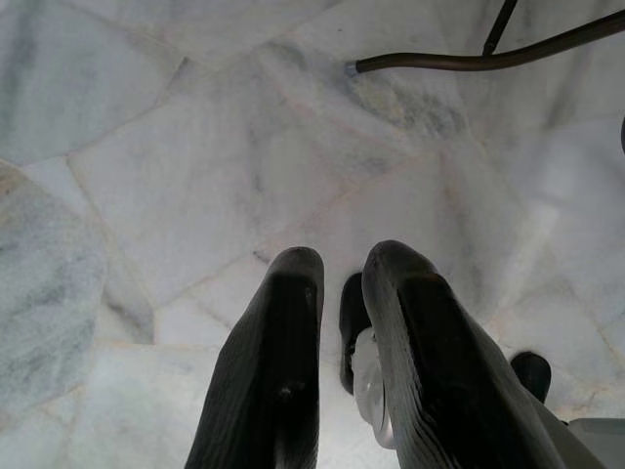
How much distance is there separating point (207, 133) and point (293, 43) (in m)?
0.236

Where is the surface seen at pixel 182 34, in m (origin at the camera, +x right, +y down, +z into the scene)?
(-0.254, -0.380, 0.752)

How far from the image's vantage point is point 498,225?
703 mm

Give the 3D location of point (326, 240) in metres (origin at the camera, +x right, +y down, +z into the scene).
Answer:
(0.019, 0.012, 0.698)

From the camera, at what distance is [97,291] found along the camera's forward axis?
688 mm

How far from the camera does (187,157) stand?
2.358 feet

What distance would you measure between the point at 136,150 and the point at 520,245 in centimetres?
71.0

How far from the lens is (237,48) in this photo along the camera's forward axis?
0.747 m

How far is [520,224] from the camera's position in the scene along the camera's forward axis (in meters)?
0.704

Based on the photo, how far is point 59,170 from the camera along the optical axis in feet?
2.351

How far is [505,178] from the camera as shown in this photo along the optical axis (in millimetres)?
714

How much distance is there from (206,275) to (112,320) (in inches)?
7.01

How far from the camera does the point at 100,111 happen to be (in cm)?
73.2

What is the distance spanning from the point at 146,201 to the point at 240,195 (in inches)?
6.64

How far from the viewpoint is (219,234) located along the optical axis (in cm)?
70.0

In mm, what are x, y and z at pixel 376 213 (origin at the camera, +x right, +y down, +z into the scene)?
(108, -37, 703)

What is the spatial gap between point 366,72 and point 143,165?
445mm

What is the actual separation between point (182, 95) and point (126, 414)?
57.0 centimetres
